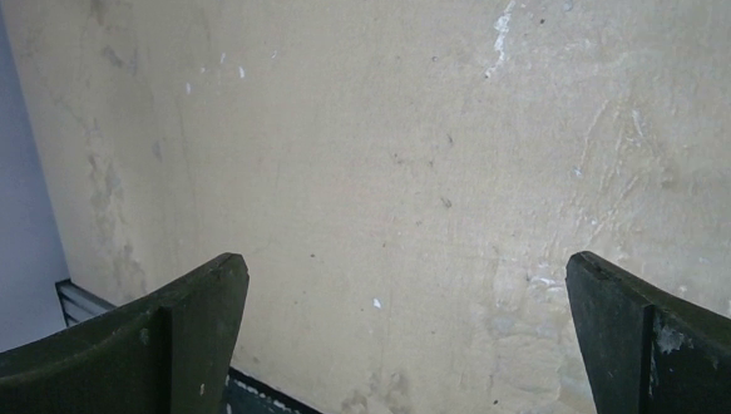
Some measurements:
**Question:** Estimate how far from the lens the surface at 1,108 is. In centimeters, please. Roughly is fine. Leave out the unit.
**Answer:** 69

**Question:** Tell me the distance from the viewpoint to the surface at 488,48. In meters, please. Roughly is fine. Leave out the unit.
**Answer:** 0.21

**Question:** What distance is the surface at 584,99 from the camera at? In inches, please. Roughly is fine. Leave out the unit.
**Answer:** 8

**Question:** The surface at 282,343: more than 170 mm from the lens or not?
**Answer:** yes

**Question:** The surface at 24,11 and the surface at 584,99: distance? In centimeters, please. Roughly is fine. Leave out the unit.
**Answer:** 63

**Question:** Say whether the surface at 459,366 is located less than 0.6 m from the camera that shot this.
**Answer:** yes

